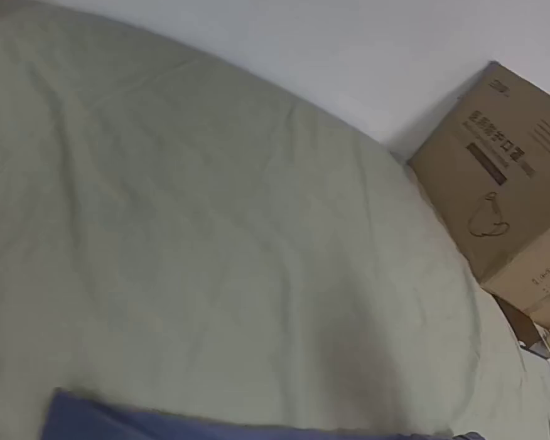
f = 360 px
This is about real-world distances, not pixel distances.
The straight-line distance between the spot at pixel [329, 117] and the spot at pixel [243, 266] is 80.9 centimetres.
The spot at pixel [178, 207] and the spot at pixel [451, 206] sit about 85.7 centimetres from each other.
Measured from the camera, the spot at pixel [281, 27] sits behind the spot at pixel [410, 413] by 61.3 centimetres.
